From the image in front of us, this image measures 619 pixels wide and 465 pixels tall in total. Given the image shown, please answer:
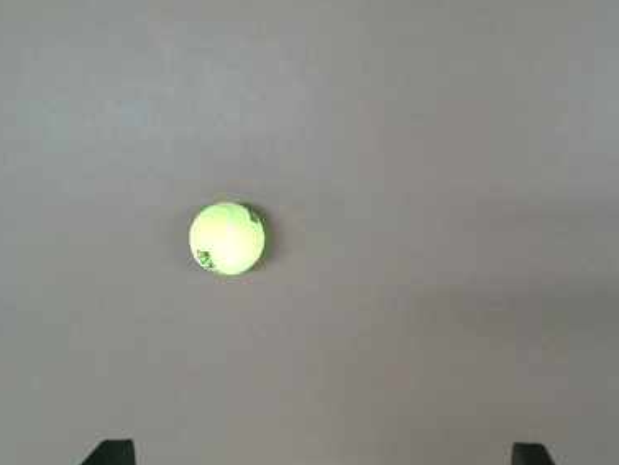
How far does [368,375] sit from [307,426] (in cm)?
8.4

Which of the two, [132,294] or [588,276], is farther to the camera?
[132,294]

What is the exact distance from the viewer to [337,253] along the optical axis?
2.079 feet

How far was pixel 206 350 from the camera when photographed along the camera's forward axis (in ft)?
2.168

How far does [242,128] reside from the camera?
0.627 m

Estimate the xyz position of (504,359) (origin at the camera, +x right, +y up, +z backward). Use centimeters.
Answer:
(19.9, -12.9, -63.0)

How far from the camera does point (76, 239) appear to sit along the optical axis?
2.162ft

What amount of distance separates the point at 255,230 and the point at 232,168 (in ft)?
0.248

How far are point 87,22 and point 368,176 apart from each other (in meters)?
0.307

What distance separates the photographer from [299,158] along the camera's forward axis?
0.625 m

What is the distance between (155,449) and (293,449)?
14.6 cm

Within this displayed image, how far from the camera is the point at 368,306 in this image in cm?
63.8

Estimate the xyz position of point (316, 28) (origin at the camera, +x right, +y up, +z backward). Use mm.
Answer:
(7, 193, -608)

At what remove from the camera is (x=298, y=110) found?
0.620 metres

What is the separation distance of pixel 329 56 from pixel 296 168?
0.111m

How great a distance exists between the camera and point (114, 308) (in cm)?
66.5

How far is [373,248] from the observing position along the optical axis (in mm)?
629

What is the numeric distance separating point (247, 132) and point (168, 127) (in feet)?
0.254

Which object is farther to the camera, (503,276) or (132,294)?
(132,294)

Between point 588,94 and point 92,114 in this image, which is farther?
point 92,114

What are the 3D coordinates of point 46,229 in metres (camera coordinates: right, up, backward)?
(-0.262, 0.003, -0.660)
